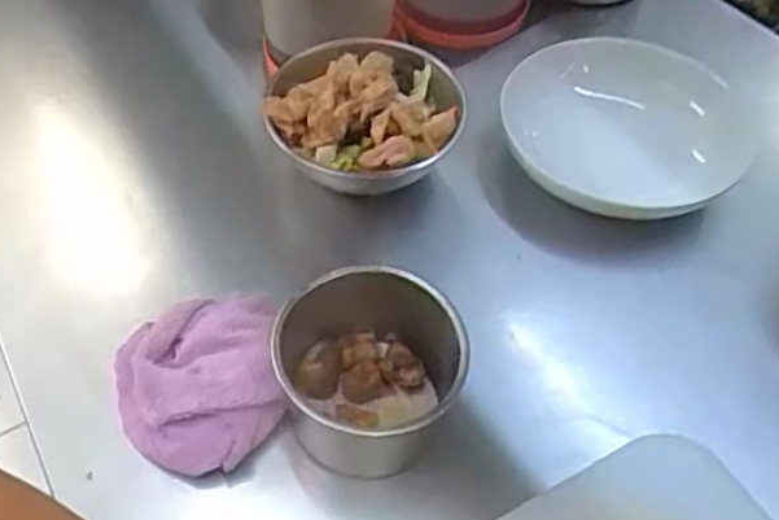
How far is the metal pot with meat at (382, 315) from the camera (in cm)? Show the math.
Endpoints: (370, 266), (370, 478)
True size ~ 14.6 cm
Size in the image = 478 - 266 = 212 px
Focal length ~ 780 px
Depth = focal length * true size / size in the image = 780 * 14.6 / 212 = 53.7 cm
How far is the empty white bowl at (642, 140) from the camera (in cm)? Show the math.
Endpoints: (502, 127), (753, 127)
True size ~ 21.8 cm
Size in the image = 753 - 502 = 251 px
Depth = focal length * true size / size in the image = 780 * 21.8 / 251 = 67.7 cm
